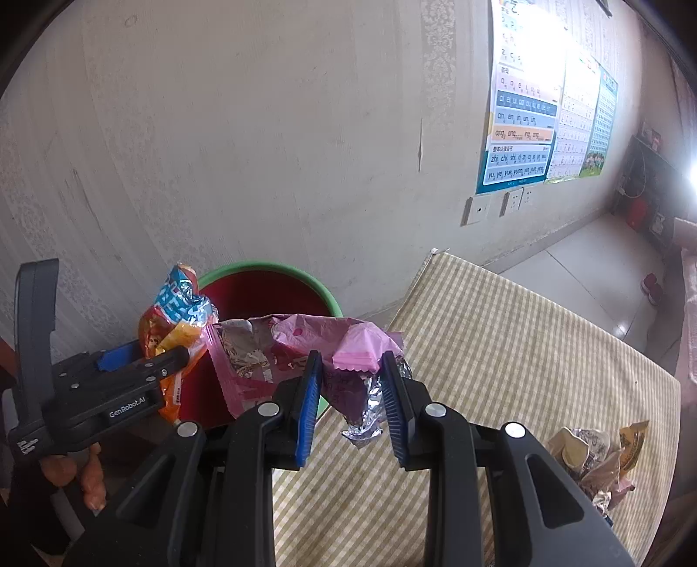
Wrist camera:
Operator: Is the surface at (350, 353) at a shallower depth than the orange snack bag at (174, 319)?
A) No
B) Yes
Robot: B) Yes
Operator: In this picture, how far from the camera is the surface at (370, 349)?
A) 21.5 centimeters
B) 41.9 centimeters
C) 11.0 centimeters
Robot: C) 11.0 centimeters
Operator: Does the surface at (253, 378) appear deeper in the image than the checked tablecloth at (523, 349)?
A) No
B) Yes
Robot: A) No
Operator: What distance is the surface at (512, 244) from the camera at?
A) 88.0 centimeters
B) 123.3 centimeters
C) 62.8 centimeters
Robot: A) 88.0 centimeters
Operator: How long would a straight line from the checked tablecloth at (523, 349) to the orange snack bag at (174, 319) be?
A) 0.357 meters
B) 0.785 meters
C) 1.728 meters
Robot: A) 0.357 meters
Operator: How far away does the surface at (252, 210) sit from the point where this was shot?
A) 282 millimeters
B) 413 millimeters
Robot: B) 413 millimeters
